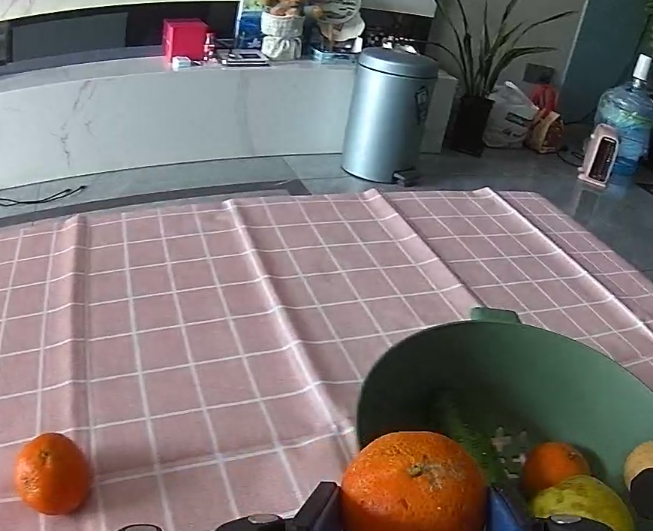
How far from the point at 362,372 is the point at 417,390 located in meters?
0.089

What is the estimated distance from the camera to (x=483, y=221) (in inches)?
25.85

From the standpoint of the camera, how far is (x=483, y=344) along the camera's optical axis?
13.21 inches

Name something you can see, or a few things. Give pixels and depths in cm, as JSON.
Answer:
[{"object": "small orange", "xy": [53, 474], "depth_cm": 26.1}, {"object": "large orange", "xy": [413, 502], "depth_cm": 12.5}, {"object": "pink tablecloth", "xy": [154, 327], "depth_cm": 42.6}]

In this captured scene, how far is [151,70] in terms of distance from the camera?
5.177 feet

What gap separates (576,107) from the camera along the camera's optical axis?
8.174 feet

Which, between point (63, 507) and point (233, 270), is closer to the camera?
point (63, 507)

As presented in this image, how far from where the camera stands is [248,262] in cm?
51.9

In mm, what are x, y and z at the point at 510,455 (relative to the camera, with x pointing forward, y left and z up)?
(343, -121, -125)

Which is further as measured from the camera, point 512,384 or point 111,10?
point 111,10

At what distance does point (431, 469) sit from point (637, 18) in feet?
9.611

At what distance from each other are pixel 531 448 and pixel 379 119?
143.6 centimetres

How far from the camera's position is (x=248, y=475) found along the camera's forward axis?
1.034ft

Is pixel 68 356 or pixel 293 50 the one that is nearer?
pixel 68 356

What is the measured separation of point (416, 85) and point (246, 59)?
0.545 metres

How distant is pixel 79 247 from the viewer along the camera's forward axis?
508 mm

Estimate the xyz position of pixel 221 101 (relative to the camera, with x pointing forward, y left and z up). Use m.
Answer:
(1.681, 0.336, 0.513)

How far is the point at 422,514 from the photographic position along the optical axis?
0.405 feet
